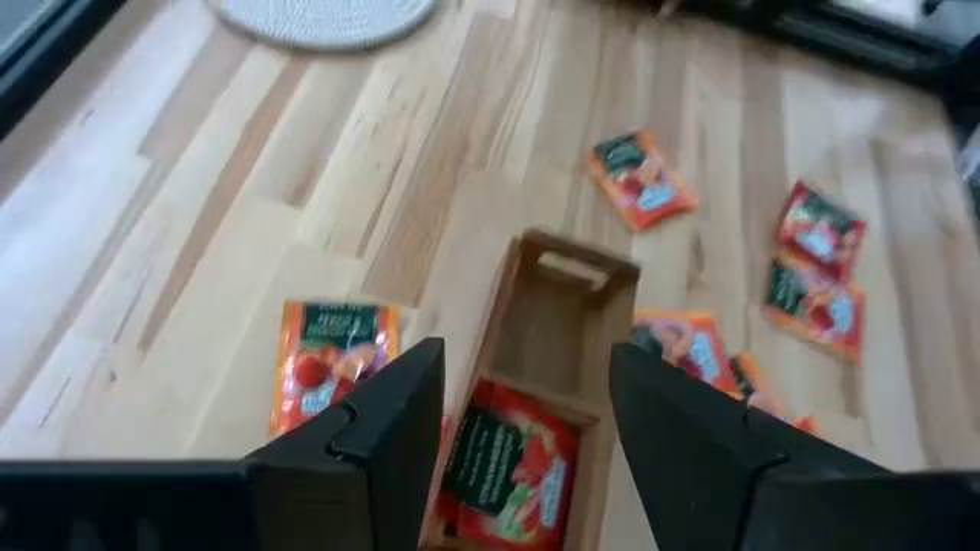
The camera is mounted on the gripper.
How much do the fingers need to go left or right to get in line with the red strawberry sachet near (506, 496)?
Answer: Left by 0.5 cm.
From the fingertips, how far forward (along the gripper axis) is the wooden box near (559, 320)?
Options: 11.5 cm | 6.9 cm | 19.1 cm
Answer: 19.1 cm
What left-right shift would put the TCP in line with the wooden box near (559, 320)?
Options: left by 3.1 cm | right by 3.1 cm
Answer: right by 3.1 cm
how far do the fingers have to go forward to get to the red strawberry sachet near (506, 496)
Options: 16.1 cm | 8.6 cm | 2.5 cm | 4.6 cm
Answer: 8.6 cm
